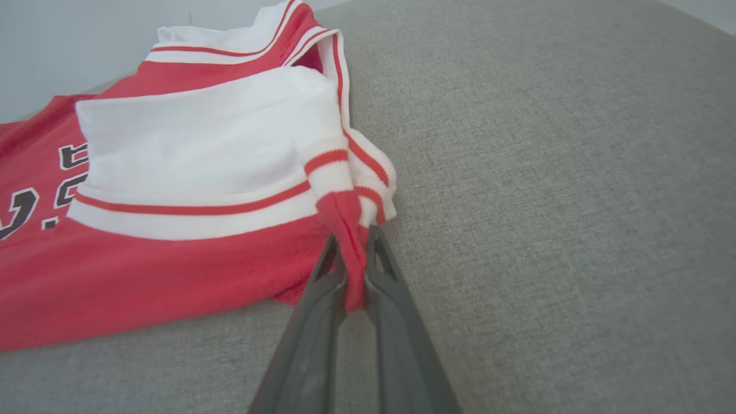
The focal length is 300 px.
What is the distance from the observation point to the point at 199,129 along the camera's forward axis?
181 mm

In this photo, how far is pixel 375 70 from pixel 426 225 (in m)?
0.13

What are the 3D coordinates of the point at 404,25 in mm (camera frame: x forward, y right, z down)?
(244, 29, -143)

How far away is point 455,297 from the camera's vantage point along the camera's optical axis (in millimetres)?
106

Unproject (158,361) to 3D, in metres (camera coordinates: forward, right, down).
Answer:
(0.114, -0.085, 0.062)

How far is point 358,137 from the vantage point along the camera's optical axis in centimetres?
14.4

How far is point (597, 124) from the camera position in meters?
0.14

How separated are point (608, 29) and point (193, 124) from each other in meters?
0.27

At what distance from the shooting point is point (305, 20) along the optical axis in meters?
0.23

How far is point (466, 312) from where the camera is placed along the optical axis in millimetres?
102

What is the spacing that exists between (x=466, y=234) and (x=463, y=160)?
0.131ft

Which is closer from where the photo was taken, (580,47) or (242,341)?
(242,341)

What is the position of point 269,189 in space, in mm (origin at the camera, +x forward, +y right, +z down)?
(147, -48, -8)

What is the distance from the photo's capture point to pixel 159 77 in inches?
9.17

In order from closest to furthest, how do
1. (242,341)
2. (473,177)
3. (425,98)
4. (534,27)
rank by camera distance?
1. (242,341)
2. (473,177)
3. (425,98)
4. (534,27)

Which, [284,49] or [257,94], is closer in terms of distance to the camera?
[257,94]

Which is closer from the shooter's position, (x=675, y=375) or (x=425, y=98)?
(x=675, y=375)

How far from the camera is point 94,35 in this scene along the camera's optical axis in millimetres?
468

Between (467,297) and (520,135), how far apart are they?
87 millimetres

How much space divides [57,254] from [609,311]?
0.791ft

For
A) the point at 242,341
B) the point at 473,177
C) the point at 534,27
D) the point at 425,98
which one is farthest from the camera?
the point at 534,27

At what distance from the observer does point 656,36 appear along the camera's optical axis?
0.18 meters

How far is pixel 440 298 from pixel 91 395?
0.481 feet
